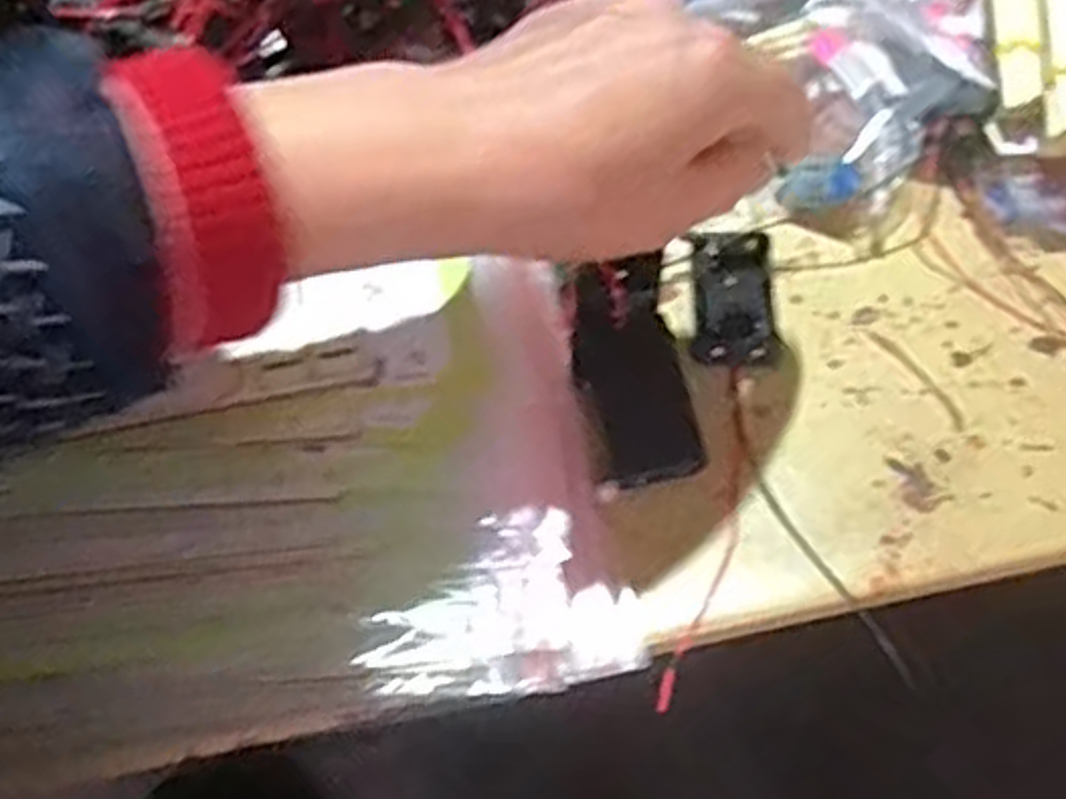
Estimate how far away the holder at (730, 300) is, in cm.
44.8
